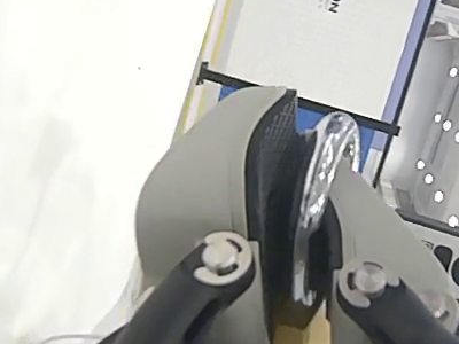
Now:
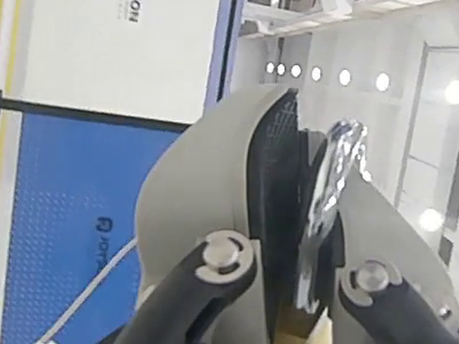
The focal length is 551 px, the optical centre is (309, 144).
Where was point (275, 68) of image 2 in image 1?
out of view
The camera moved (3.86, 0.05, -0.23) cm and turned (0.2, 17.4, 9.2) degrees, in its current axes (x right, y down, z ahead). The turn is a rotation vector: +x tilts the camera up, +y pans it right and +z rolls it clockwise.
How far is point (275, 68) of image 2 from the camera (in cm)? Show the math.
Match in image 1: out of view, so can't triangulate
Depth ≈ 1463.8 cm
